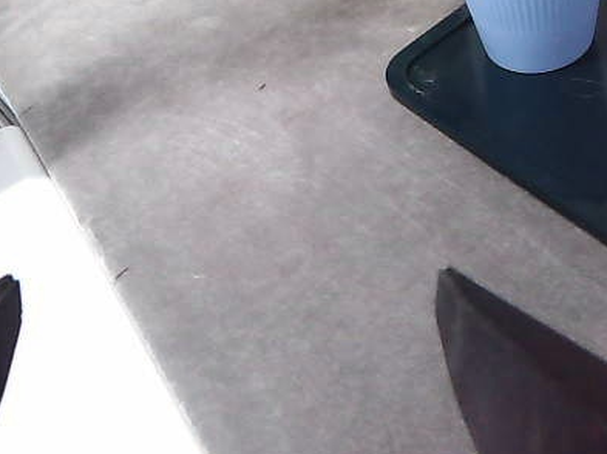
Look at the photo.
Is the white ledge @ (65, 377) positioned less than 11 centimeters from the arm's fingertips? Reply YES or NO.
NO.
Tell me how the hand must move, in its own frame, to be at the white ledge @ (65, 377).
Left 8.6 centimeters; down 18.2 centimeters; forward 18.9 centimeters.
